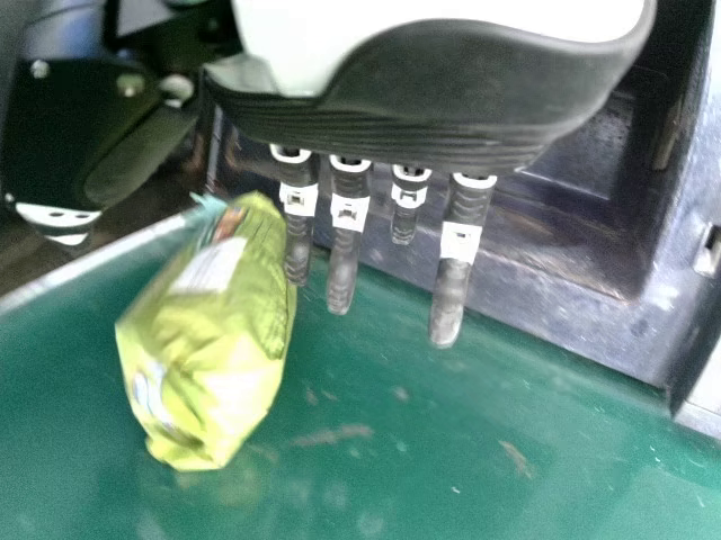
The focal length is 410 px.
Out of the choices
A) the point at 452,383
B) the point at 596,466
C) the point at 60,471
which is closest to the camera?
the point at 60,471

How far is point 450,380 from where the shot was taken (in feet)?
0.60

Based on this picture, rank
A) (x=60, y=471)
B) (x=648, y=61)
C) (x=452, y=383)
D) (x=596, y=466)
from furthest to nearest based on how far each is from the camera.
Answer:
(x=648, y=61), (x=452, y=383), (x=596, y=466), (x=60, y=471)

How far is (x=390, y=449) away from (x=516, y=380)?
0.284ft

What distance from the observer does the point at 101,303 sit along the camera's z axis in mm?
176

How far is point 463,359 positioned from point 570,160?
1.221ft

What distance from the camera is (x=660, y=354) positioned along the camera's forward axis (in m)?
0.18

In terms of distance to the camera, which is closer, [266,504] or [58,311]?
[266,504]

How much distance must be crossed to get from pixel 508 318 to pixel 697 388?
11.0 centimetres

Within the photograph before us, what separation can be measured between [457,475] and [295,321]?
0.11m

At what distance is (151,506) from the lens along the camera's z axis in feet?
0.29

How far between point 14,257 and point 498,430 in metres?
0.23

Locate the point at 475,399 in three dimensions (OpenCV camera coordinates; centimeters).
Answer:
(4.4, 6.9, 17.2)

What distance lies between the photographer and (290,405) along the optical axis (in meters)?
0.14

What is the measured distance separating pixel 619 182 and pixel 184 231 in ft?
1.54

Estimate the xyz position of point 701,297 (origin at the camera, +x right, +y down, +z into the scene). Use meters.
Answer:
(0.161, 0.027, 0.163)

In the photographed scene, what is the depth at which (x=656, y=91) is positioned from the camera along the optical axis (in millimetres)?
388

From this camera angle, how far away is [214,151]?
1.057ft

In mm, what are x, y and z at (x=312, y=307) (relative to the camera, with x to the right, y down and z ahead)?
(-36, 36, 227)

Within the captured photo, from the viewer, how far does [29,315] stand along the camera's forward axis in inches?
5.81

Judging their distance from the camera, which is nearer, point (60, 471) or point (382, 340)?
point (60, 471)

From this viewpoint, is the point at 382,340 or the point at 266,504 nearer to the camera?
the point at 266,504

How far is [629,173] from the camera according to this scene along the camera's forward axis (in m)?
0.43
